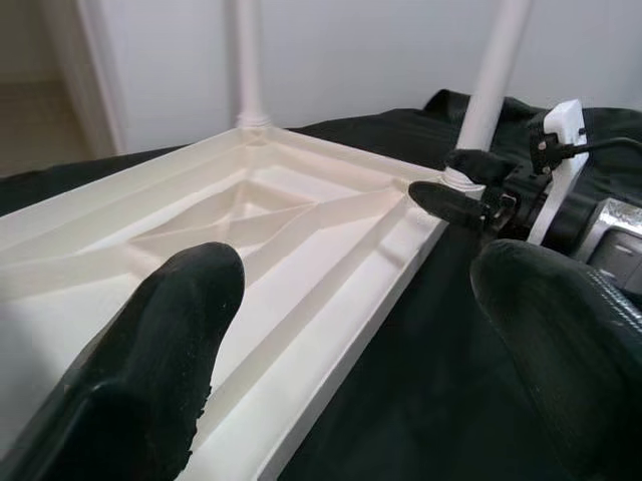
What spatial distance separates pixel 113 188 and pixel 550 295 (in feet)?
1.346

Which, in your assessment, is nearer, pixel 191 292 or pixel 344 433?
pixel 191 292

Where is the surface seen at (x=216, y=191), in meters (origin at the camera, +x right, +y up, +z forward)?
(-0.119, 0.055, 0.443)

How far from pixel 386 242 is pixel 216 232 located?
6.03 inches

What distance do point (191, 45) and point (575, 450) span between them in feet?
1.949

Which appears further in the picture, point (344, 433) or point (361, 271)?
point (361, 271)

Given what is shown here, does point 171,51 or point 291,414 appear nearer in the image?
point 291,414

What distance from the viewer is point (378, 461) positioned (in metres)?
0.233

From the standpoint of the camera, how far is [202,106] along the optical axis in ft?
1.879

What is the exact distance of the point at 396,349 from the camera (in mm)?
299

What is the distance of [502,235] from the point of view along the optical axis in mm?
321

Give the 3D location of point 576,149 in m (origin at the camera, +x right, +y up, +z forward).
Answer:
(0.161, 0.060, 0.261)

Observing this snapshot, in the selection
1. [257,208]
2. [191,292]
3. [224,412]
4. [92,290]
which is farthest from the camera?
[257,208]

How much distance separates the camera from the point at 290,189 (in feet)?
1.501

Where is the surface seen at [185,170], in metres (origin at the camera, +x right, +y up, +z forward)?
(-0.154, 0.079, 0.447)

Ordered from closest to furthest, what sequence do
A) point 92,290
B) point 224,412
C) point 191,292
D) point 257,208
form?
1. point 191,292
2. point 224,412
3. point 92,290
4. point 257,208

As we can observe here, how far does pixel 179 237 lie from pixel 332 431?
207mm

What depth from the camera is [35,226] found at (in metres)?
0.345

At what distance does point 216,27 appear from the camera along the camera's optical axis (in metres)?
0.540

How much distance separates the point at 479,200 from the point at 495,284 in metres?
0.263

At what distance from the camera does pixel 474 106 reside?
1.327 feet

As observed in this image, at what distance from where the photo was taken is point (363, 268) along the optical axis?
34.1cm
